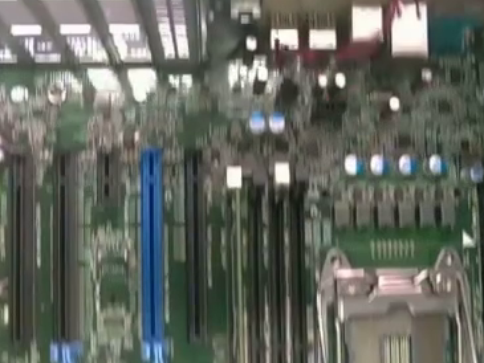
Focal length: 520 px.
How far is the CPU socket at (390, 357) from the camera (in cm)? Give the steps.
Real size ≈ 7.8 cm
Edge pixels: (316, 361), (475, 354)
Size in pixels = √((475 − 316)² + (361 − 354)²) = 159 px
Depth = focal length × real size / size in pixels = 520 × 7.8 / 159 = 25.5 cm
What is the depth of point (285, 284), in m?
0.250
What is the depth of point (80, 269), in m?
0.248
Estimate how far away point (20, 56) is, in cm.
24.0
